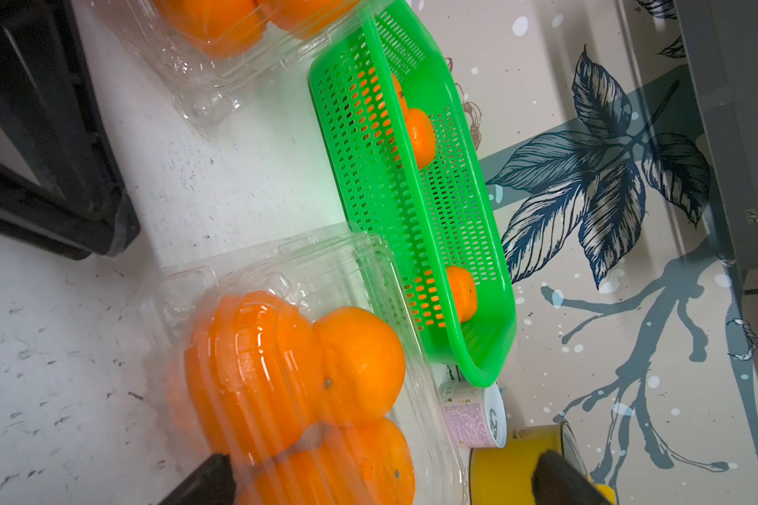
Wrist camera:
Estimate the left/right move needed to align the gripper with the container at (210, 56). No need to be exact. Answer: Left by 4 inches.
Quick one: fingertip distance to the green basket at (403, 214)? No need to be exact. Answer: Approximately 9 inches.
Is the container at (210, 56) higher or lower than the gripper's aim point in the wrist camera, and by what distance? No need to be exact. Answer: Up by 4 inches.
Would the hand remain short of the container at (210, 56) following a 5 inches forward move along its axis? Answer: Yes.
